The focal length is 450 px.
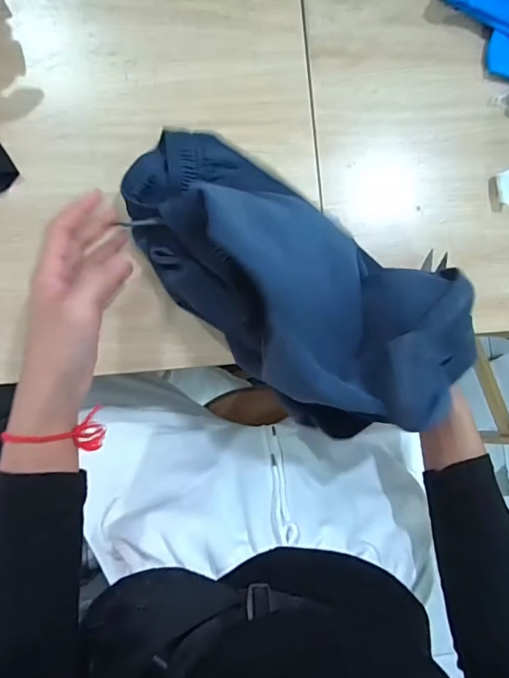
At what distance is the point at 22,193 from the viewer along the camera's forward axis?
0.51 m

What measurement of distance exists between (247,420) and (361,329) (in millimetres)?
260

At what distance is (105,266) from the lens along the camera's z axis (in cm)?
38.1

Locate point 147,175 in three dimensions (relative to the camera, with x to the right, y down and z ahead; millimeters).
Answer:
(-118, -181, 488)

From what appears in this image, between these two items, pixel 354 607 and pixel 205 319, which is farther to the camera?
pixel 205 319

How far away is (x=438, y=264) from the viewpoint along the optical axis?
1.590ft

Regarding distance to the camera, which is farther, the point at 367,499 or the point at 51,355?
the point at 367,499

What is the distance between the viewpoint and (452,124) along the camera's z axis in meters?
0.54

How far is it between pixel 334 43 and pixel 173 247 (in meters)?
0.34

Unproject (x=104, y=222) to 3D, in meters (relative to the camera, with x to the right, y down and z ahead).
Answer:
(-0.146, -0.115, 0.438)

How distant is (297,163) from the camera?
533 millimetres

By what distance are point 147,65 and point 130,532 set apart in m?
0.53

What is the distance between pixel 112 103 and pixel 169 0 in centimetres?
15.4

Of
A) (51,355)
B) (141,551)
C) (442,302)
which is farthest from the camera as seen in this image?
(141,551)

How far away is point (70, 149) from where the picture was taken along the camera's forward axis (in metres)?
0.52

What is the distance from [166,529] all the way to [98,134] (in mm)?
442

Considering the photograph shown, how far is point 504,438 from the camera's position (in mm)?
1095

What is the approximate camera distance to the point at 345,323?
444 mm

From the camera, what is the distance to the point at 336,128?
53.6cm

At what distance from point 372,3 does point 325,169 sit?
0.24 metres

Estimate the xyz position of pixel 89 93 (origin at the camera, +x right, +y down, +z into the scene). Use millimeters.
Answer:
(-195, -292, 520)

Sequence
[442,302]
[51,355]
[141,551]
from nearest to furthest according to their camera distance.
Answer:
[51,355] → [442,302] → [141,551]

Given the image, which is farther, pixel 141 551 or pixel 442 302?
pixel 141 551
